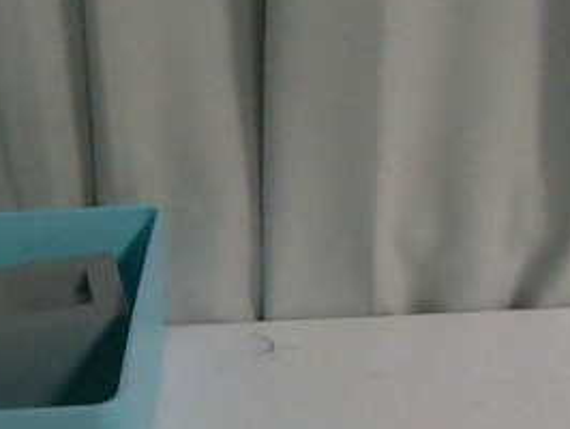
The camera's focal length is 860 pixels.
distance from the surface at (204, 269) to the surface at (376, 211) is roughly 13.4 centimeters
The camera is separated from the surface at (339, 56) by 54.4 centimeters.
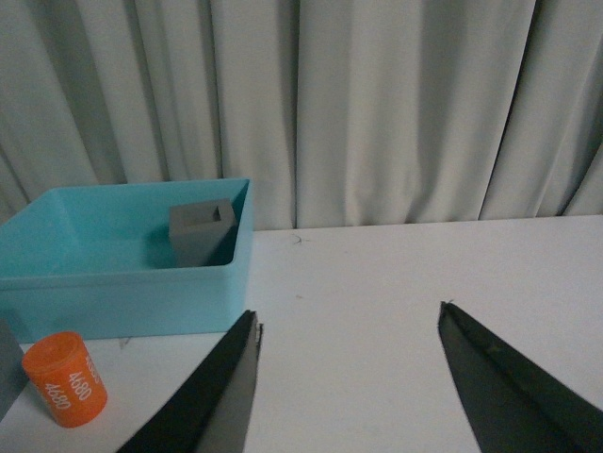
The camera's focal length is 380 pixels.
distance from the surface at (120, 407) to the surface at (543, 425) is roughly 40.8 centimeters
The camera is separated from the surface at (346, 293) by 51.2 centimeters.
